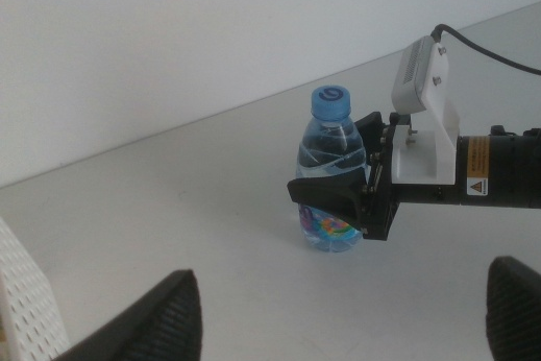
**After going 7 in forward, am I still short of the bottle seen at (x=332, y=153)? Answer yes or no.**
yes

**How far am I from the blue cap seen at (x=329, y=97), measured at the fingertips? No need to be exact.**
25 cm

